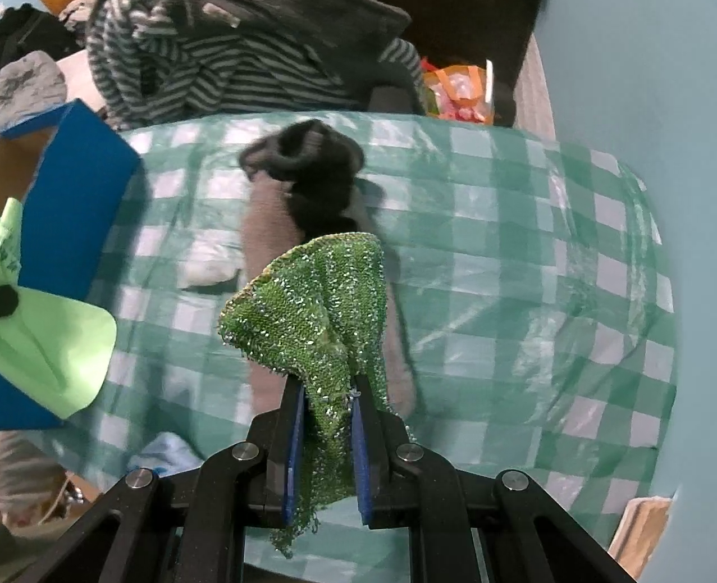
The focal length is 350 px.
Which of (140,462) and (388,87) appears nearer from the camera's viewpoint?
(140,462)

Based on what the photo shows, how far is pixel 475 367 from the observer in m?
0.23

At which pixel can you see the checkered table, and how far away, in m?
[537,273], 0.239 m

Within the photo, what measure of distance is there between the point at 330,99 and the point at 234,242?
12.72 inches

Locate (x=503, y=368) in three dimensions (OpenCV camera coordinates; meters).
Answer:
(0.102, 0.052, 0.224)

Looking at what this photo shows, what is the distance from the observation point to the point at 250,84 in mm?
461

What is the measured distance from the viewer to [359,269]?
0.420 ft

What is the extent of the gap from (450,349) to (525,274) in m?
0.08

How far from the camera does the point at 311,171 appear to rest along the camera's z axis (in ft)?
0.56

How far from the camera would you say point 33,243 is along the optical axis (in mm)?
191

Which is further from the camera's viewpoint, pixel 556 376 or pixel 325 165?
pixel 556 376

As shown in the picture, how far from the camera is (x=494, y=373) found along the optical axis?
0.735ft

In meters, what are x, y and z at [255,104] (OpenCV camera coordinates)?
(-0.160, -0.303, 0.483)

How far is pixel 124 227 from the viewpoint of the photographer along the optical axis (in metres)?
0.29

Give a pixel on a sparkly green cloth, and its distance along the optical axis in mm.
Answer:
[324, 305], 118 mm

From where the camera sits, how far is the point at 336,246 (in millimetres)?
123

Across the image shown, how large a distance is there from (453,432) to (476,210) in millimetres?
166

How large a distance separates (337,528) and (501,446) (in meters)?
0.13

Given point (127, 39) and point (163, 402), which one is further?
point (127, 39)
